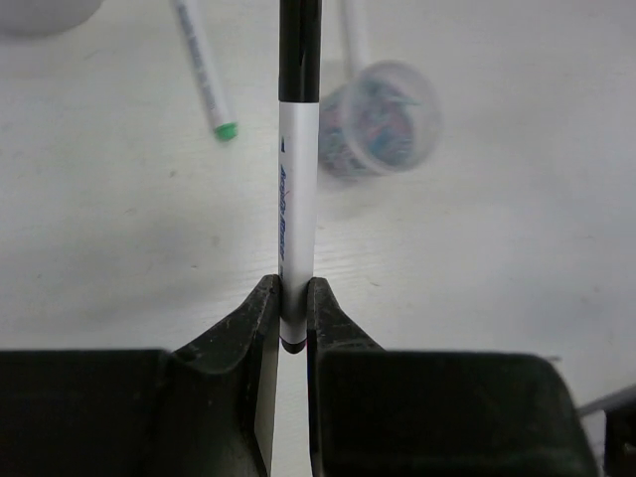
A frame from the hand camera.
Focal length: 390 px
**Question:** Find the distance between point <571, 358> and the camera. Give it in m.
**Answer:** Point <571, 358> lies at roughly 0.34 meters from the camera.

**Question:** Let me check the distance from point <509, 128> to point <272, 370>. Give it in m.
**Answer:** The vector from point <509, 128> to point <272, 370> has a length of 0.27 meters.

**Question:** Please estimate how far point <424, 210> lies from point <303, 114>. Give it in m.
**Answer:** The 3D distance between point <424, 210> and point <303, 114> comes to 0.18 meters.

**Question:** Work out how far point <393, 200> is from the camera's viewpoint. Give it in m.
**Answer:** Point <393, 200> sits 0.27 meters from the camera.

